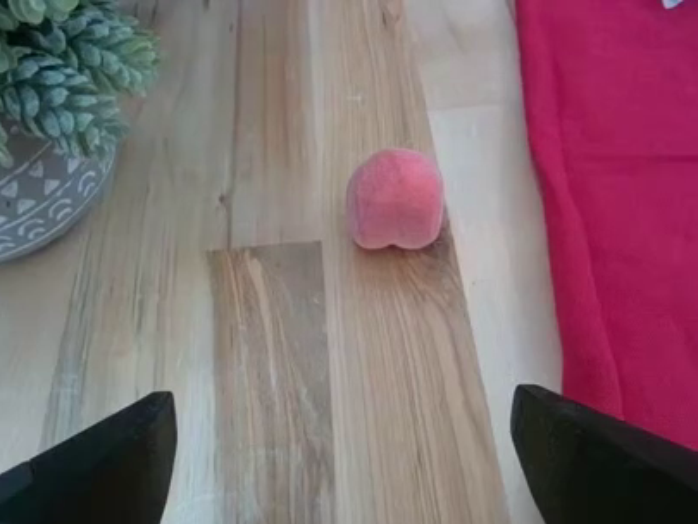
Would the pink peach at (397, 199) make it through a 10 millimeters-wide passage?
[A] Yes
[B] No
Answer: B
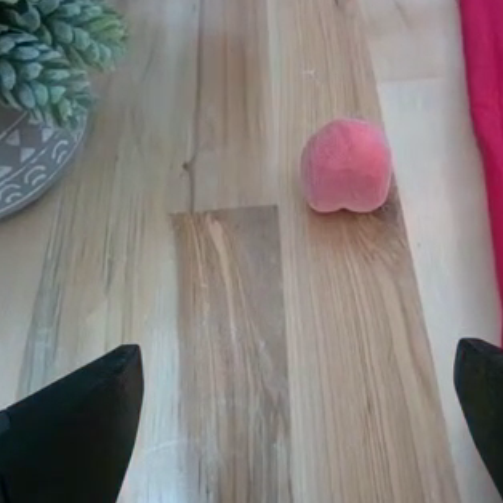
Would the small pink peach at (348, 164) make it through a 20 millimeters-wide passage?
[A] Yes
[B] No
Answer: B
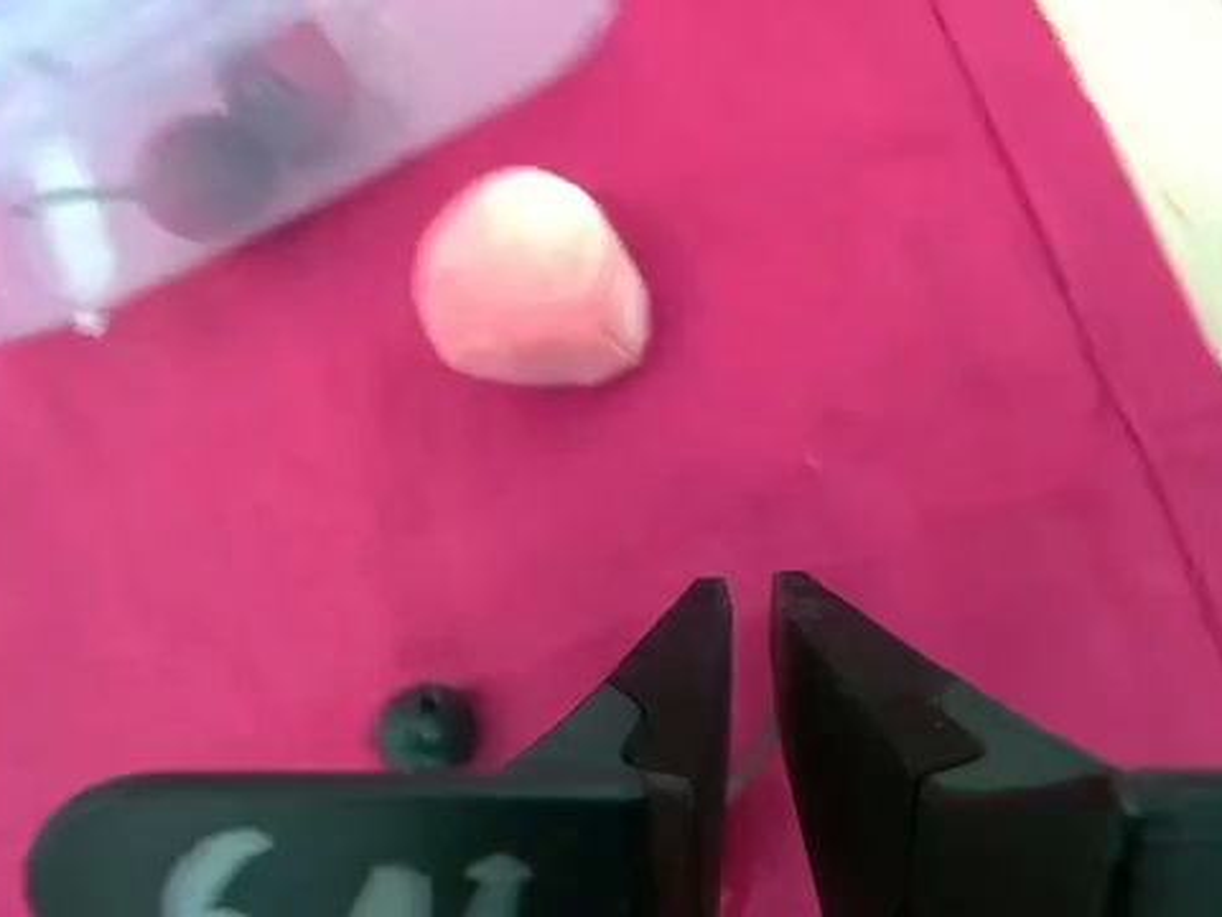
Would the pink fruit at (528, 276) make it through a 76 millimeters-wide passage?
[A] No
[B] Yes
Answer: B
